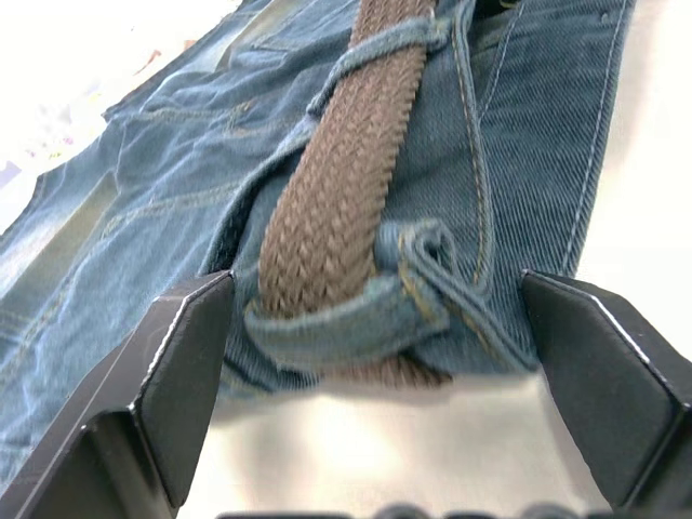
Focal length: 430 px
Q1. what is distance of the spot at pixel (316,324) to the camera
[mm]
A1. 91mm

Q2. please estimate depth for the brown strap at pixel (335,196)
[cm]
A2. 10.6cm

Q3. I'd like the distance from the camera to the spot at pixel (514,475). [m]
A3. 0.084m

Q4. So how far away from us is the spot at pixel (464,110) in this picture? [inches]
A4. 4.8in

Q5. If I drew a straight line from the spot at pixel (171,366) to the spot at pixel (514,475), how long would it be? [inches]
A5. 2.7in

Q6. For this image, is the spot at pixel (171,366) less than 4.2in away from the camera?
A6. yes

